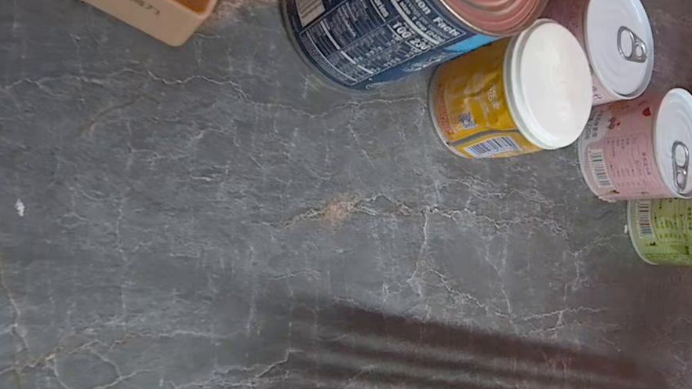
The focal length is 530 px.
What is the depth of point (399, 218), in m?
0.314
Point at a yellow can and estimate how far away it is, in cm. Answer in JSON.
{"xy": [511, 96], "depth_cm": 27.7}
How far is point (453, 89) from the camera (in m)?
0.312
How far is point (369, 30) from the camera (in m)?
0.235
